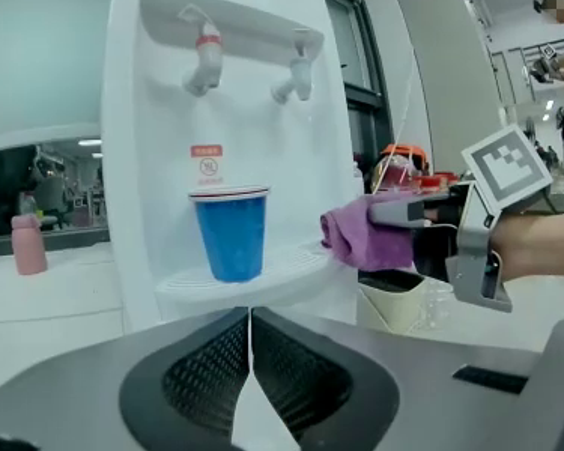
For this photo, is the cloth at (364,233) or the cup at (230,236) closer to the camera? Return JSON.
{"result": "cup"}
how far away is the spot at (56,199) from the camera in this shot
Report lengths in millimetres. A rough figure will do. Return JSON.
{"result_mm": 633}
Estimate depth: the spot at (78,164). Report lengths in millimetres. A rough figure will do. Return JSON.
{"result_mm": 643}
